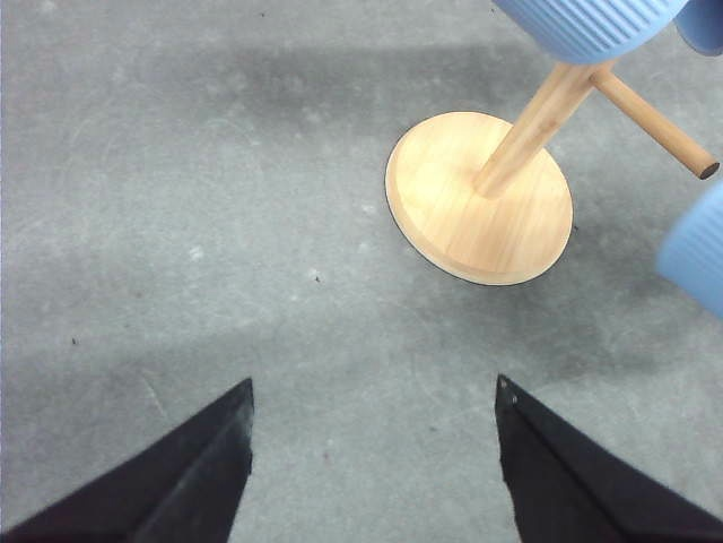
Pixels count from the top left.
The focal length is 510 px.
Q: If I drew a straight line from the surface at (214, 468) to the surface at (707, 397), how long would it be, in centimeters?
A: about 40.2cm
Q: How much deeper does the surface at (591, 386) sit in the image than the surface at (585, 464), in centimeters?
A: about 27.6cm
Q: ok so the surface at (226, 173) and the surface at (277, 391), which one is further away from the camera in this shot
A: the surface at (226, 173)
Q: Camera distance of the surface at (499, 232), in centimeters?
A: about 38.6cm
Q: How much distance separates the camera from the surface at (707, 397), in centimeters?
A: about 38.2cm
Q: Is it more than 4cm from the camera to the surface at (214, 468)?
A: yes
